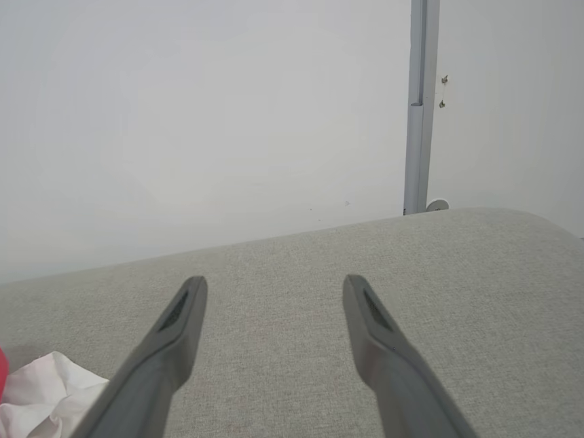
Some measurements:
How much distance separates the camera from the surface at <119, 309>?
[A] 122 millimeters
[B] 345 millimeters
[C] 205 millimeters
B
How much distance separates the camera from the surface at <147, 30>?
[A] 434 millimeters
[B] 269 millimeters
A
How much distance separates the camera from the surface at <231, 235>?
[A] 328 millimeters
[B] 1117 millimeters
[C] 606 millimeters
C
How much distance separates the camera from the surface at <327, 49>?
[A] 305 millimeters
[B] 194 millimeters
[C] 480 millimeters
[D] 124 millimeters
C
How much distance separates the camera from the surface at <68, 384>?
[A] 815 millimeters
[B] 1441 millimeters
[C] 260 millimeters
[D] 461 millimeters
C
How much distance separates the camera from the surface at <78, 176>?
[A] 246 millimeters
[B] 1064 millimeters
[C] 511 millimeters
C
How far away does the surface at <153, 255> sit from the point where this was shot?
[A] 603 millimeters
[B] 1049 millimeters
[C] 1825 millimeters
A
